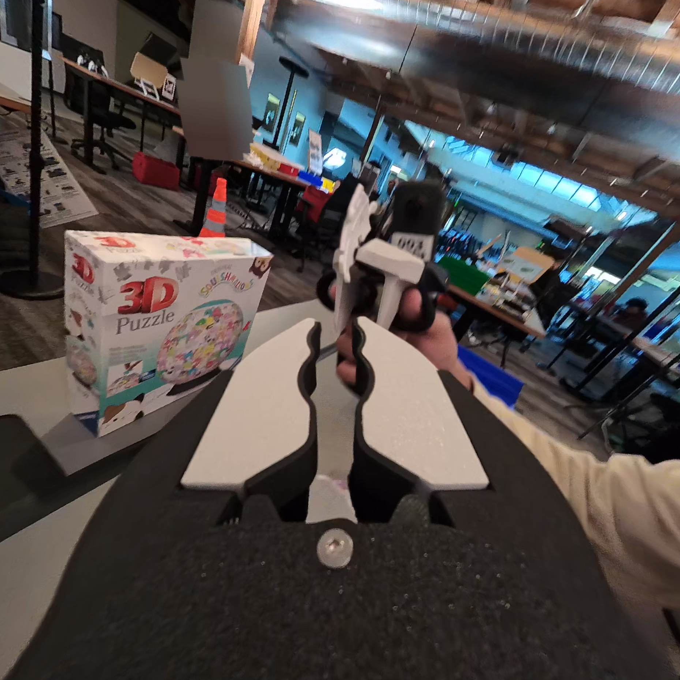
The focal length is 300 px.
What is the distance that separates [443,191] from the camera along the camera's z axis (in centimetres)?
25.9

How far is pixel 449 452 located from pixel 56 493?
0.33m

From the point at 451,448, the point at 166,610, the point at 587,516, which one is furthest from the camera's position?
the point at 587,516

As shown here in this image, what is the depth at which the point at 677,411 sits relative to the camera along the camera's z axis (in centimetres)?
244.4

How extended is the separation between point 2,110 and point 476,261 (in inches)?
207.09

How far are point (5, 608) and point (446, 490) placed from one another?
0.30 meters

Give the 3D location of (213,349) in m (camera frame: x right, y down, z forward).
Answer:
(-0.159, 0.011, 0.370)

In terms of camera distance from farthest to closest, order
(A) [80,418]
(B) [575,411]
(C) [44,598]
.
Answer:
(B) [575,411]
(A) [80,418]
(C) [44,598]

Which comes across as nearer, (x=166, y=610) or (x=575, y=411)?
(x=166, y=610)

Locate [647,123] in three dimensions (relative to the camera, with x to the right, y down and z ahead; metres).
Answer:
(3.008, -2.119, 2.911)

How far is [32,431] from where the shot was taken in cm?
27.5

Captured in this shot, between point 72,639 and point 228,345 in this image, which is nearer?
point 72,639

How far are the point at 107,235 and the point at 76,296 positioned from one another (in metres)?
0.05

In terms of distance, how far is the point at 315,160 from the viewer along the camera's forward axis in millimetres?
3830

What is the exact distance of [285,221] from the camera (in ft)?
11.41

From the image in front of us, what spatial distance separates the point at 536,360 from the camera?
387.7 centimetres

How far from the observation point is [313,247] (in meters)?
3.94

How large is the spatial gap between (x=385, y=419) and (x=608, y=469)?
471mm

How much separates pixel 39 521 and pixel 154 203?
363.2 cm

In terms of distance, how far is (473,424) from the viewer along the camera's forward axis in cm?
7.6

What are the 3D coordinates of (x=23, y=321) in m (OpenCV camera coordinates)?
(-1.295, -0.077, 1.207)

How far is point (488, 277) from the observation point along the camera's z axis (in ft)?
5.42
